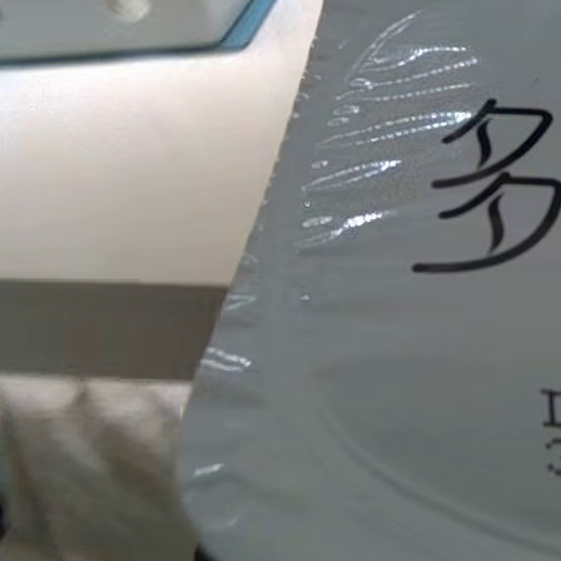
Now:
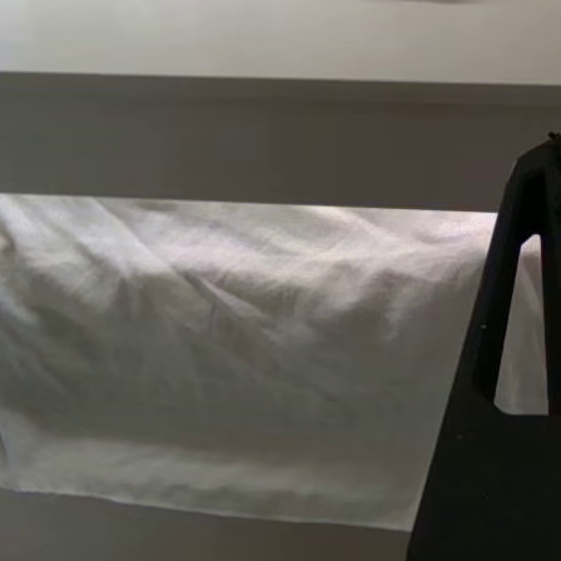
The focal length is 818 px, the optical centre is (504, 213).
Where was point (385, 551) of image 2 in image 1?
out of view
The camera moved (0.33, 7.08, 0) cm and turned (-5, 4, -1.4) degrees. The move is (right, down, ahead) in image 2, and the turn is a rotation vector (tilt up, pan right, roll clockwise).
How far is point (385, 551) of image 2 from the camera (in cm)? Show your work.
Same point in image 1: out of view, so can't triangulate
Estimated depth ≈ 86.8 cm
